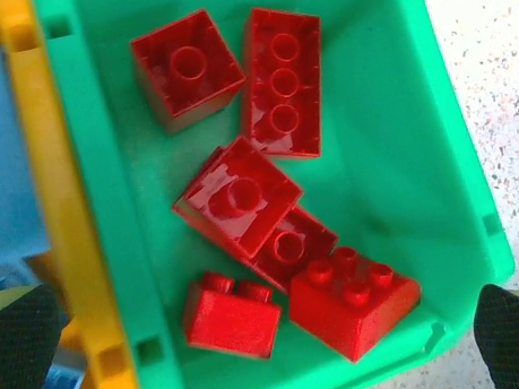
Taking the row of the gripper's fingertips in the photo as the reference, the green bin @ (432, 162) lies above it.
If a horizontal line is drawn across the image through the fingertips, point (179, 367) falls below it.
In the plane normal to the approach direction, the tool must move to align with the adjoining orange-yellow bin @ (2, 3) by 7.2cm left and 5.4cm up.
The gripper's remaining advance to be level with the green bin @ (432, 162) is 6.9cm.
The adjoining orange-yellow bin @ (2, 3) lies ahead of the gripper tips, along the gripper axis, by 5.4cm.
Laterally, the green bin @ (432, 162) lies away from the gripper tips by 5.7cm right.
